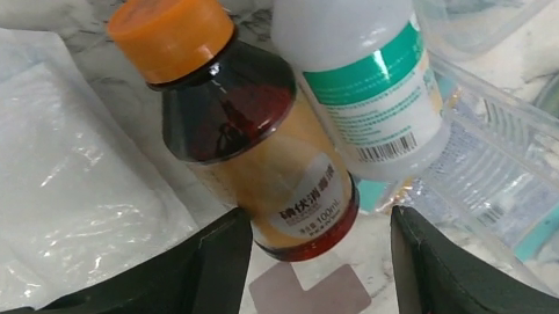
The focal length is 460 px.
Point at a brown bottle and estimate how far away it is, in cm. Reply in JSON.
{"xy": [238, 117], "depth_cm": 12.5}
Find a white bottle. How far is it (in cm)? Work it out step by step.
Location: (346, 30)
Edges: (275, 45), (412, 6)
Span in the image = √((412 − 275)² + (45 − 6)²) = 142 px
Physical span ≈ 4.2 cm
Depth = focal length × physical span ÷ span in the image = 460 × 4.2 ÷ 142 = 13.6 cm
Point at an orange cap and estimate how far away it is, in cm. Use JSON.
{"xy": [173, 26], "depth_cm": 11.0}
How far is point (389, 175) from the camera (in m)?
0.169
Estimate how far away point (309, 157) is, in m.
0.143
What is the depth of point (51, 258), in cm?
14.1
